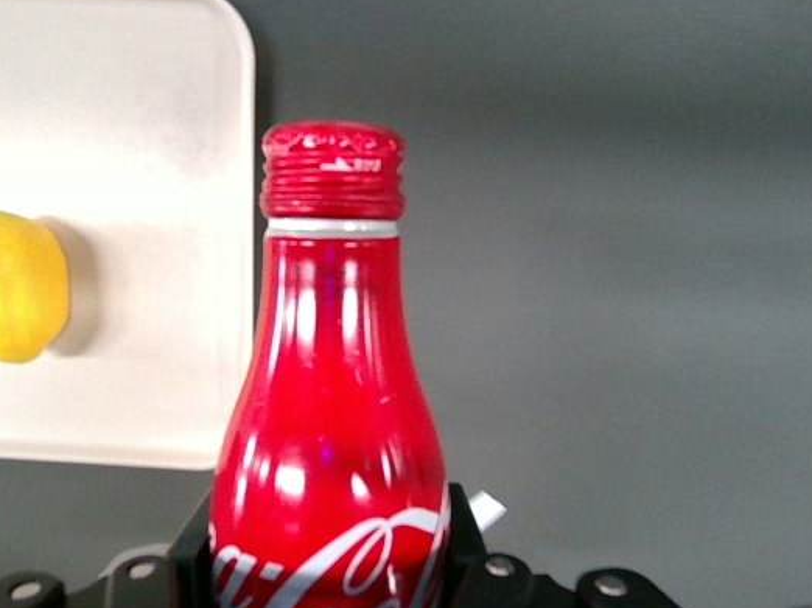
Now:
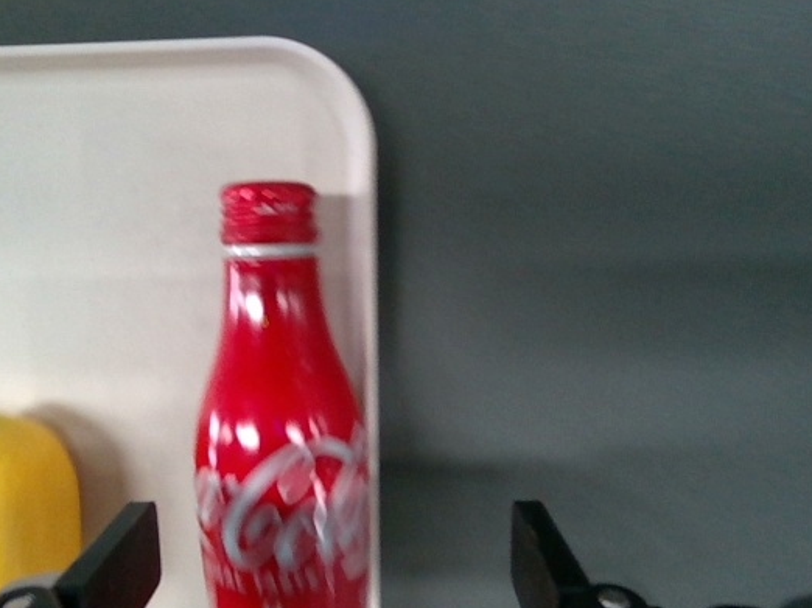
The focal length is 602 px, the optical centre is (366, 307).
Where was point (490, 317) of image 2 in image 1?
hidden
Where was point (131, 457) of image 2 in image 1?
[100, 252]
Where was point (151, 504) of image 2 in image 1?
on the gripper
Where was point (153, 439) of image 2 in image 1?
[114, 240]
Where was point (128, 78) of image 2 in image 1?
[100, 3]
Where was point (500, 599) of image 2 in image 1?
hidden
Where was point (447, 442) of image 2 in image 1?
hidden
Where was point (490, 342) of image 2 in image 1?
hidden
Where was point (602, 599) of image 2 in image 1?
on the gripper
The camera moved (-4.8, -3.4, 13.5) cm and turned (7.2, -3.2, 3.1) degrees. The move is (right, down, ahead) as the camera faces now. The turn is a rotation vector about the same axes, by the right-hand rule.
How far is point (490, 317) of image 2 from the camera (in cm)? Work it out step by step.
Same point in image 1: hidden, so can't triangulate
Depth by eye ≈ 20.2 cm
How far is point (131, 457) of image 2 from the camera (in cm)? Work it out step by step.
Same point in image 1: (100, 252)
Lens distortion: small
Without the rotation = (100, 252) rotated by (-7.2, 3.2, -3.1) degrees = (139, 341)
Disparity in y = 341 − 457 = -116 px
Pixels from centre = 341 − 307 = 34 px
Depth = (focal length × move down − pixels from centre × move ahead) ÷ disparity = (602 × (-3.4) − 34 × 13.5) ÷ (-116) = (-2046.8 − 459) ÷ (-116) = -2505.8 ÷ (-116) = 21.6 cm
